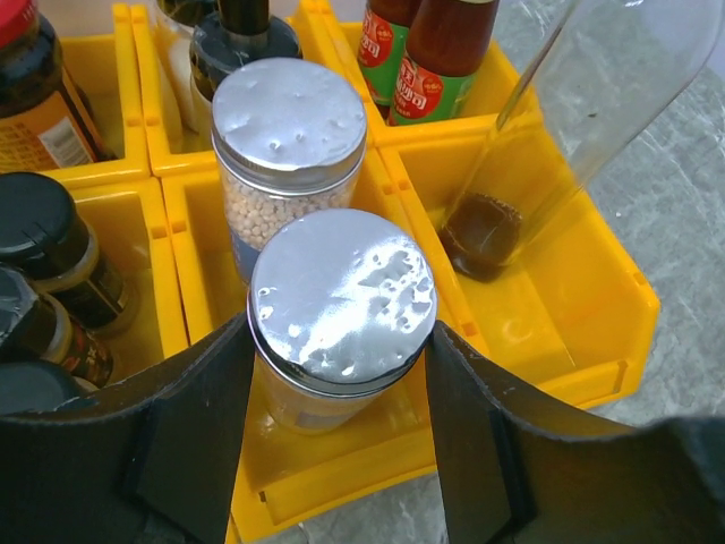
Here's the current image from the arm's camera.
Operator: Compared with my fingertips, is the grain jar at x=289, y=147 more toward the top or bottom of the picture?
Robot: The grain jar at x=289, y=147 is nearer the top of the picture than the fingertips.
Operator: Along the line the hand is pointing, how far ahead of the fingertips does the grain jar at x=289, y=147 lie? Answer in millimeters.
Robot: I'd say 50 millimeters.
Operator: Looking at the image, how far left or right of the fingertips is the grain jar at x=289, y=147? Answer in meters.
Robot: Roughly 0.020 meters to the left for the grain jar at x=289, y=147.
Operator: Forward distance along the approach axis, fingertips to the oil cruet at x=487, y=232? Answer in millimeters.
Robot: Around 114 millimeters to go.
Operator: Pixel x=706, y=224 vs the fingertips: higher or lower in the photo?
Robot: In the photo, pixel x=706, y=224 appears higher than the fingertips.
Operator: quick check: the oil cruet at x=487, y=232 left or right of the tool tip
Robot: Right, judging by the image.
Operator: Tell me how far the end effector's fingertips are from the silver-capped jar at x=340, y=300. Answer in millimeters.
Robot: roughly 24 millimeters
